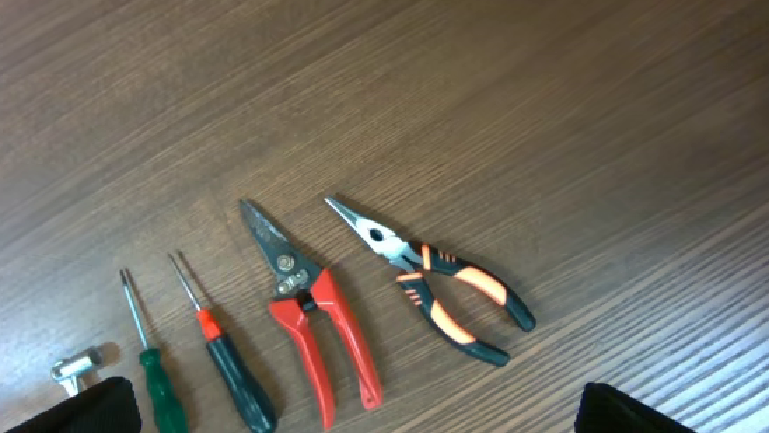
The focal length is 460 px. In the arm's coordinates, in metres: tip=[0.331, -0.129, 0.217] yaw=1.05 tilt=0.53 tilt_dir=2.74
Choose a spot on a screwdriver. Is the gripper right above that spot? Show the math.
Screwdriver: pixel (170, 416)
Spot straight below the gripper: (380, 315)
Gap right in the image ~ -0.146 m
Gap up in the image ~ -0.071 m
Image right, in the arm's axes = (cos(yaw), sin(yaw)) = (cos(1.05), sin(1.05)) = (0.498, 0.867)
Image up, in the arm's axes = (-sin(yaw), cos(yaw)) = (-0.867, 0.498)
Move = gap right * image right + gap up * image up = -0.146 * (0.498, 0.867) + (-0.071) * (-0.867, 0.498) = (-0.011, -0.162) m
New position = tip + move = (0.331, -0.129) + (-0.011, -0.162) = (0.320, -0.291) m
Length of the move = sqrt((-0.011)**2 + (-0.162)**2) = 0.162 m
Lined up (within 0.02 m)? 0.162 >= 0.02, so no
